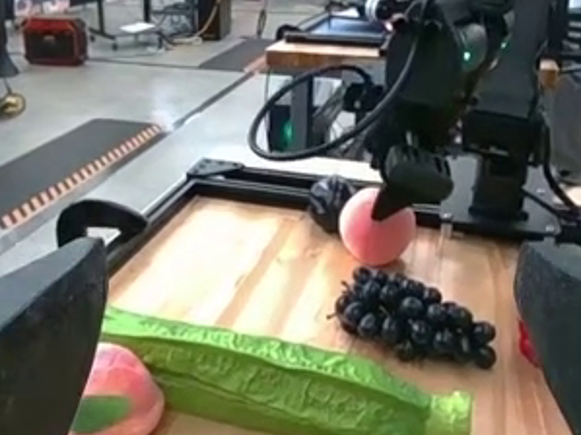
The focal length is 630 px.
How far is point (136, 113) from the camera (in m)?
4.038
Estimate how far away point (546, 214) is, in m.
0.700
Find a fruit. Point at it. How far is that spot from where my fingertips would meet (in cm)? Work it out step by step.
Where the fingertips would meet: pixel (326, 272), depth ~ 11.0 cm
Fruit: pixel (261, 383), depth ~ 42.1 cm
Forward = object depth - fingertip depth = 42.1 - 11.0 = 31.1 cm
Right of the fingertips ~ -1.5 cm
Down from the fingertips ~ 12.9 cm
Distance = sqrt(forward**2 + right**2 + down**2) = sqrt(31.1**2 + (-1.5)**2 + 12.9**2) = 33.7 cm
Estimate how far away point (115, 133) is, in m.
3.677
